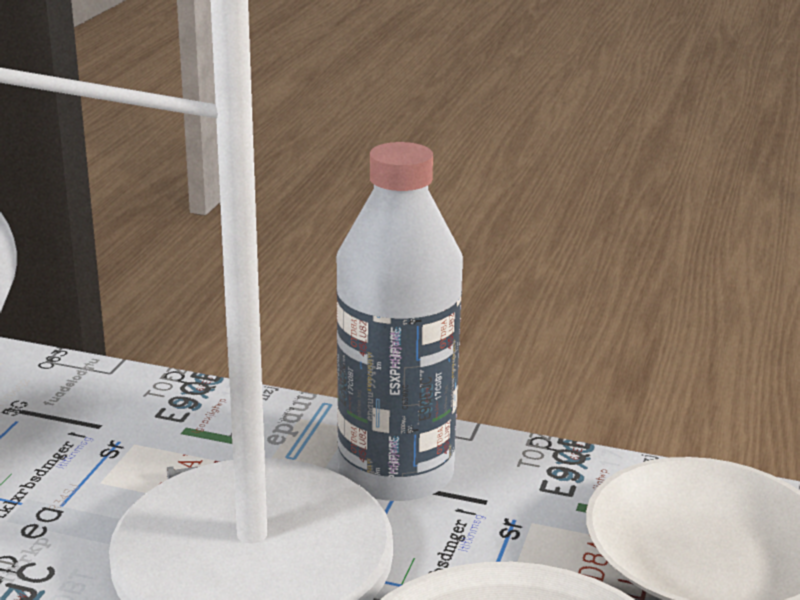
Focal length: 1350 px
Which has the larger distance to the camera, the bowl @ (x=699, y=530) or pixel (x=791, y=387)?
Pixel (x=791, y=387)
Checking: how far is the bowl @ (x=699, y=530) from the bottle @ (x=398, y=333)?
0.18 m
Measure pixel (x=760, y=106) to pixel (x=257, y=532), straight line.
2.66 m
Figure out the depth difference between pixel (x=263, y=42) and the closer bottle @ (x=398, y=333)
2.81 m
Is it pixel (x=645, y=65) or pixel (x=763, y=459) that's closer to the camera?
Pixel (x=763, y=459)
